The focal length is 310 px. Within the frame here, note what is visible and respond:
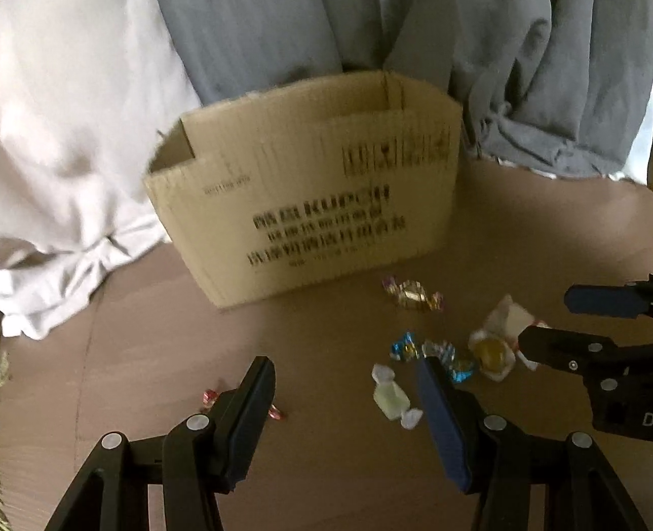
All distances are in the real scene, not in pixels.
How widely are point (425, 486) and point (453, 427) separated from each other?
131 mm

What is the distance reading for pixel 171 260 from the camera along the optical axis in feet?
1.164

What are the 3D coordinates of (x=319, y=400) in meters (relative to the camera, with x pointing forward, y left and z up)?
(0.210, 0.006, -0.097)

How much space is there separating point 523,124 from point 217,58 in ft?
1.460

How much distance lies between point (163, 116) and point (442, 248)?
0.314m

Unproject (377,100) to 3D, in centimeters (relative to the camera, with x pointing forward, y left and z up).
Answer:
(30.7, -5.3, 18.3)

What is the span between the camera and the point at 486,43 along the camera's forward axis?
0.291 metres

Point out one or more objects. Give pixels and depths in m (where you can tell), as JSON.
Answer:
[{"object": "blue foil candy", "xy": [431, 352]}, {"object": "pale green candy", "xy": [393, 398], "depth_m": 0.194}, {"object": "red candy", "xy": [210, 398]}, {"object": "table", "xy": [324, 522], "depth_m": 0.147}, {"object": "open cardboard box", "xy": [309, 193], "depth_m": 0.215}, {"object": "gold-purple candy", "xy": [413, 294], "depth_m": 0.244}]

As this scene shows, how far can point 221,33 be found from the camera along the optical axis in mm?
247

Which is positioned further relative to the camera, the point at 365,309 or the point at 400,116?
the point at 365,309

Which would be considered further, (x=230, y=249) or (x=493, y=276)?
(x=493, y=276)

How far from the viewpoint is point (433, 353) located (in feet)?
0.669

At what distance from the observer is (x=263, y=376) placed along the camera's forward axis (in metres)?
0.101

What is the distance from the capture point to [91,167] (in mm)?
283

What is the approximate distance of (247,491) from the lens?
0.546 feet

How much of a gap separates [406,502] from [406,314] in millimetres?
148

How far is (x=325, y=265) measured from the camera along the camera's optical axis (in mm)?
271

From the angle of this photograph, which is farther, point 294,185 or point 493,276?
point 493,276
